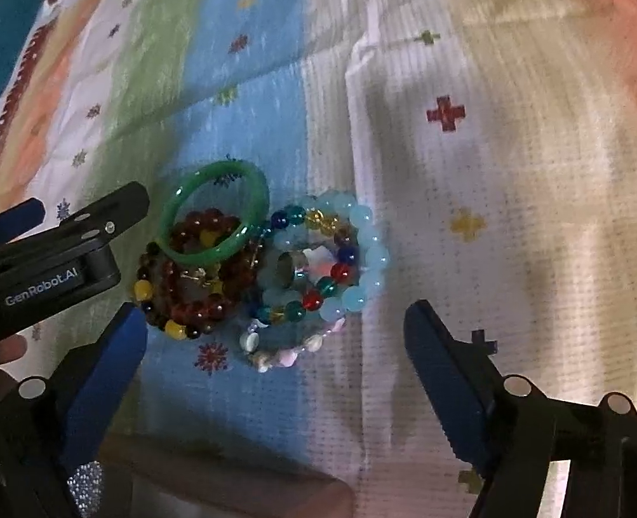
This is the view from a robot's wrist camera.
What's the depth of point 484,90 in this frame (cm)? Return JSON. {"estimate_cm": 18.0}
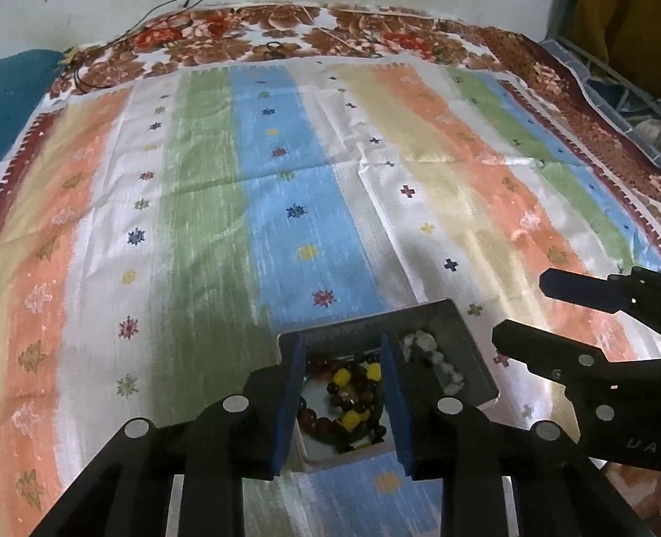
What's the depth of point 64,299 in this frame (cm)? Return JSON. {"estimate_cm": 26.7}
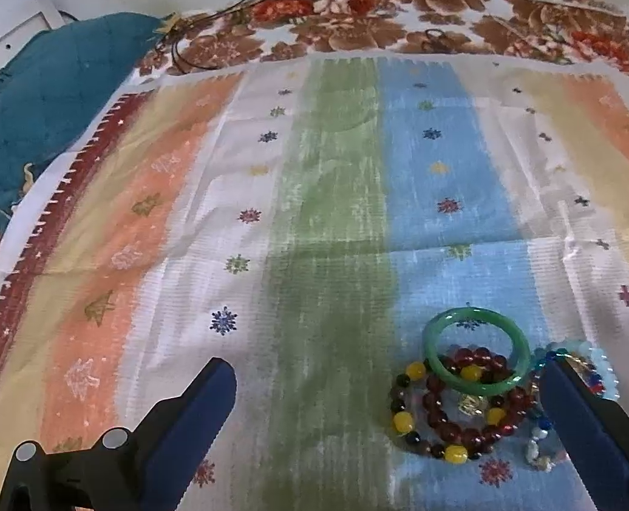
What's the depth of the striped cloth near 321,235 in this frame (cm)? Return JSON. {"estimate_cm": 32.9}
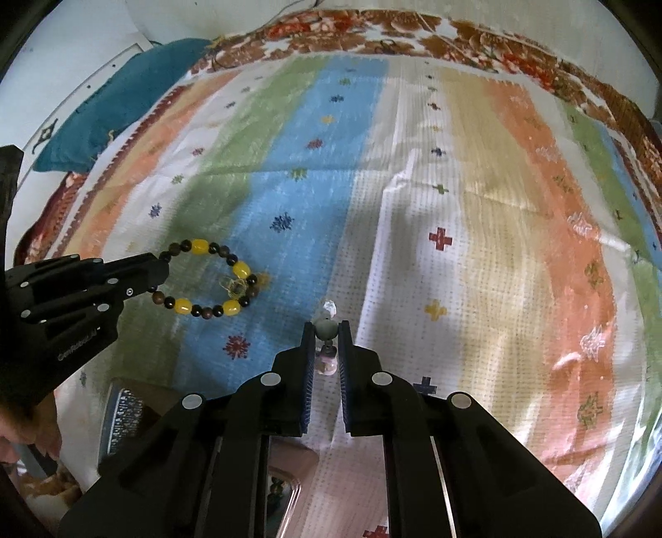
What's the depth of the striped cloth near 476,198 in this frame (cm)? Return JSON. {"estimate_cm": 20.6}
